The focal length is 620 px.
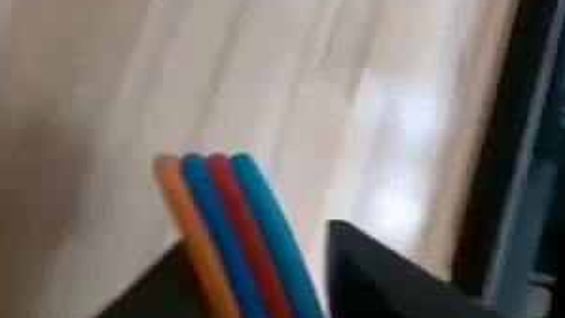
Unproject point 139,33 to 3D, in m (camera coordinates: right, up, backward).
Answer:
(-0.023, 0.021, -0.098)

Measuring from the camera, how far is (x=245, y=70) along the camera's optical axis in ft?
0.412

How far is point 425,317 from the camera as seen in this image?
2.88 inches

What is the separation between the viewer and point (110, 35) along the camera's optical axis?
0.093 m

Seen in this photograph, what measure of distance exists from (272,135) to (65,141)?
0.190ft

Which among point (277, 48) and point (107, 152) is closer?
point (107, 152)

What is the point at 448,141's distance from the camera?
0.254 m

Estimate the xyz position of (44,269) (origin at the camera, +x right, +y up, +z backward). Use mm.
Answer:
(-36, -17, -92)

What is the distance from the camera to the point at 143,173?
106 mm

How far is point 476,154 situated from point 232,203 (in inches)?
9.11

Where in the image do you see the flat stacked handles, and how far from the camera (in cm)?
(243, 290), 8.3 cm

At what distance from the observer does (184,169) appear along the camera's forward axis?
8.7 centimetres

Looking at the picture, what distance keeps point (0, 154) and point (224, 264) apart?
3.4 cm

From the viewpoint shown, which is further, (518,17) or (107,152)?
(518,17)

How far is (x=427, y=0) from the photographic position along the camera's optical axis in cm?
20.3

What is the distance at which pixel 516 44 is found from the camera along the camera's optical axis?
32.2 cm

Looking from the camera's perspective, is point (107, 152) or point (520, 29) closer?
point (107, 152)

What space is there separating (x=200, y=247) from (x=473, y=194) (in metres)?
0.244
